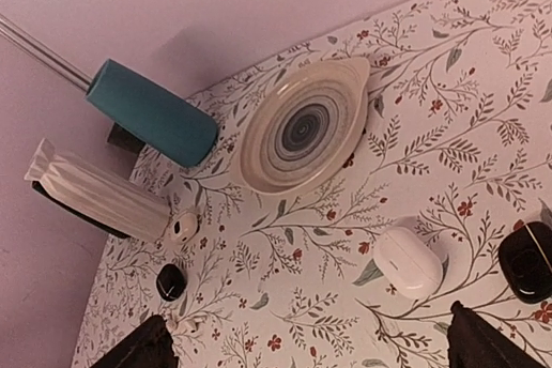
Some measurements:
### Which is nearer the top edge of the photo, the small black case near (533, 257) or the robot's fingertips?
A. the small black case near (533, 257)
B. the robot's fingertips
A.

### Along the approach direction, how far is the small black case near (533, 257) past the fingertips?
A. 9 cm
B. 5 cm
A.

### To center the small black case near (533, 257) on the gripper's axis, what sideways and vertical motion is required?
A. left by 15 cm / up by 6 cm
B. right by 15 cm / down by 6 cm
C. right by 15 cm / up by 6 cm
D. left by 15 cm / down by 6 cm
B.

